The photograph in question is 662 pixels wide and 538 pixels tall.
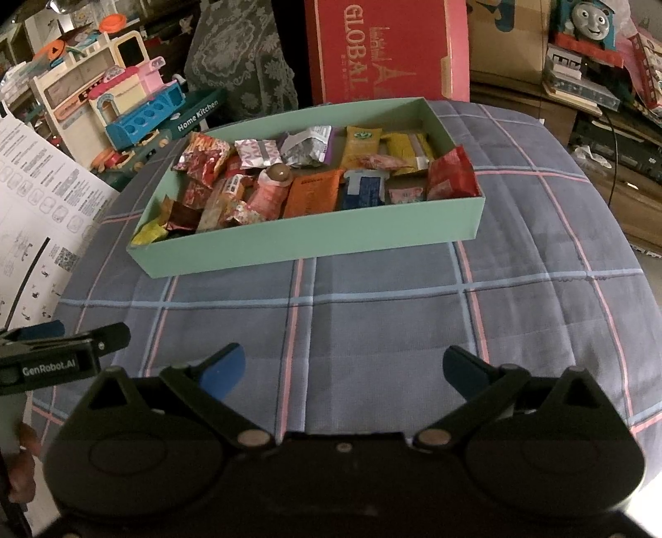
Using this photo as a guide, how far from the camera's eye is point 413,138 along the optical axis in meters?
0.377

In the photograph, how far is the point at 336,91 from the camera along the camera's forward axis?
576 mm

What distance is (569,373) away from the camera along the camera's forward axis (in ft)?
0.219

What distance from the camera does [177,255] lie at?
29.5 cm

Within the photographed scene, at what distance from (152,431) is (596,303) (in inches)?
13.74

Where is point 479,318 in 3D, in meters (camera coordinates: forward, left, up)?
(0.250, -0.120, -0.039)

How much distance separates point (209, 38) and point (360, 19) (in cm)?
76.0

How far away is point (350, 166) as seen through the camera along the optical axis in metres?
0.364

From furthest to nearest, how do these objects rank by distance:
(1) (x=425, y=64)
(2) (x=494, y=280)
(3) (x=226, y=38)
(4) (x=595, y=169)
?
(3) (x=226, y=38) > (4) (x=595, y=169) > (1) (x=425, y=64) > (2) (x=494, y=280)

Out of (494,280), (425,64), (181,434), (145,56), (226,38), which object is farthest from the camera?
(226,38)

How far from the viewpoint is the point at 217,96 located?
2.831 feet

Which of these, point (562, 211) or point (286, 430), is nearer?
point (286, 430)

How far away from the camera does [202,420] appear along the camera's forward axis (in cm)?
6.0

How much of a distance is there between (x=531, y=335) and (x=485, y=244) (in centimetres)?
10.7

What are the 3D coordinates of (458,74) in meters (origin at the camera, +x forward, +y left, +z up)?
(0.501, -0.236, 0.405)

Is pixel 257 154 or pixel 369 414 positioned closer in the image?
pixel 369 414

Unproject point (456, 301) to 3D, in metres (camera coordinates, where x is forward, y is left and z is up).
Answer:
(0.263, -0.102, -0.025)

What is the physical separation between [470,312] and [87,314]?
46.3 cm

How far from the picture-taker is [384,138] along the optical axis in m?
0.407

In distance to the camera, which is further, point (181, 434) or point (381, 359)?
point (381, 359)

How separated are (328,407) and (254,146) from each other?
35.9 cm

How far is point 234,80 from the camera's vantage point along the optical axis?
2.873 ft

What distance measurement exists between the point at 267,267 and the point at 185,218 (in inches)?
4.90
